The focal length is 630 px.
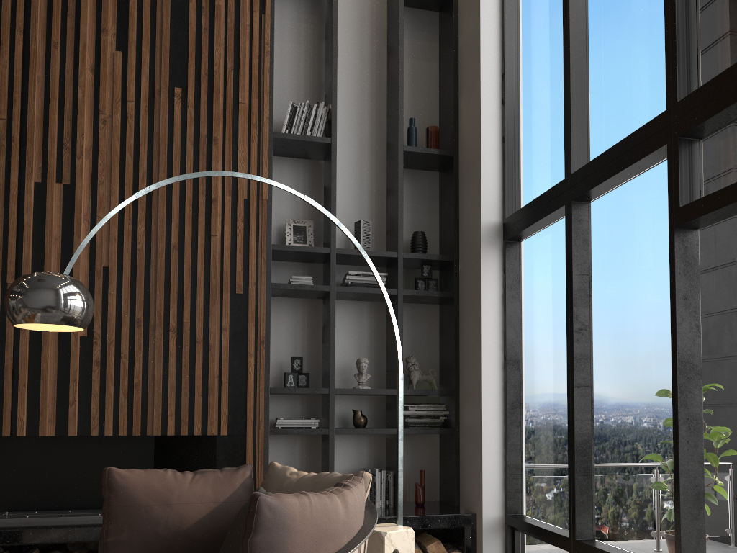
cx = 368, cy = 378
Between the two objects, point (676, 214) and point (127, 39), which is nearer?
point (676, 214)

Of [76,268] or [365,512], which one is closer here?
[365,512]

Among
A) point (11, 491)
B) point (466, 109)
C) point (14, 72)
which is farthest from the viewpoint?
point (466, 109)

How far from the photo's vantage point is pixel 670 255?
2.77 m

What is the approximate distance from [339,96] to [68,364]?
2907 mm

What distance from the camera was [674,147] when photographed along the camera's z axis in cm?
276

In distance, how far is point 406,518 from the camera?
4.28m

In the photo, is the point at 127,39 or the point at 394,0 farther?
the point at 394,0

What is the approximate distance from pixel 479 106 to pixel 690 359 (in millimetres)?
2604

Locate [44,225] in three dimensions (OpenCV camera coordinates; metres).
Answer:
(-2.06, -0.98, 4.01)

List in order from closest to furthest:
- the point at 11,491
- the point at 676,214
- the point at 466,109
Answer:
the point at 676,214, the point at 11,491, the point at 466,109

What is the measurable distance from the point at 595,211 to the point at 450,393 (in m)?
1.73

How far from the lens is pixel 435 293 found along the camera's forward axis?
475cm

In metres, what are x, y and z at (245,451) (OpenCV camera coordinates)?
(-0.83, 0.49, 4.25)

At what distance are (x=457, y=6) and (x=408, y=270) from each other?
6.78 ft

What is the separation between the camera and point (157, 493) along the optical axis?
3.07m

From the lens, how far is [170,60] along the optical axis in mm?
4245

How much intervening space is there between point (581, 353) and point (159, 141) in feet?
9.94

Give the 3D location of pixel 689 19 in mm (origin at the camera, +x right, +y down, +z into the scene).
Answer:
(1414, -1584, 2778)

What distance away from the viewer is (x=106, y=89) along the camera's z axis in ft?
13.5

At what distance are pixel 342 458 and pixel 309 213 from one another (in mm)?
1917

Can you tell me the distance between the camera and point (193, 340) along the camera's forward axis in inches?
165

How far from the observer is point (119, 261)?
411 cm
